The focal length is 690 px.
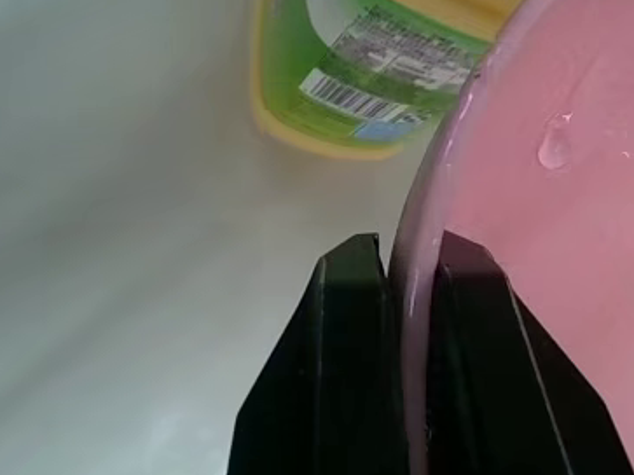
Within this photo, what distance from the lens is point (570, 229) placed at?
5.11 inches

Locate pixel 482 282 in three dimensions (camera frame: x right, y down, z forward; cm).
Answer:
(1.8, 0.5, 7.5)

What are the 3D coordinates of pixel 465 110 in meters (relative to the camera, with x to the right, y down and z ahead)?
(0.017, -0.015, 0.078)

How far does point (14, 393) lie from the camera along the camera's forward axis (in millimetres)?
217

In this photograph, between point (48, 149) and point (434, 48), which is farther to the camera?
point (48, 149)

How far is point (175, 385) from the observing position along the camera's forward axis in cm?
23.1

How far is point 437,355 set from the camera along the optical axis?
73mm

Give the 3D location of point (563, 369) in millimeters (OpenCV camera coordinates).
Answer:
(25, 13, 69)

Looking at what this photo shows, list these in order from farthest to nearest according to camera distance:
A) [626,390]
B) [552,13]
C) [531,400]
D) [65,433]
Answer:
[65,433]
[626,390]
[552,13]
[531,400]

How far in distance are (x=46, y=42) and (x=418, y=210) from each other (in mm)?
191

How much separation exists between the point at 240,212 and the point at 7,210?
0.238 feet

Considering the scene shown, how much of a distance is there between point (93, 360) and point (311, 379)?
6.83 inches

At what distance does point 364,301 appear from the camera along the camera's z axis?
73 millimetres

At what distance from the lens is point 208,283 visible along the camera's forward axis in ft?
0.775

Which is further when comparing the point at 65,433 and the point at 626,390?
the point at 65,433

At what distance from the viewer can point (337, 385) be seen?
0.065 meters

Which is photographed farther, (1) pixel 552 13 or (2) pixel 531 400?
(1) pixel 552 13

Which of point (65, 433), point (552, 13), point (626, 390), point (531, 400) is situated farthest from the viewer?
point (65, 433)

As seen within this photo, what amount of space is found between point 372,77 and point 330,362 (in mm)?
121

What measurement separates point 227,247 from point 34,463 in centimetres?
8.7

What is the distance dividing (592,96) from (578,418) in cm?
7.1

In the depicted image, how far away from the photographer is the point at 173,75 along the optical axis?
0.238m

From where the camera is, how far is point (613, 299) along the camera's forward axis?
0.440 ft
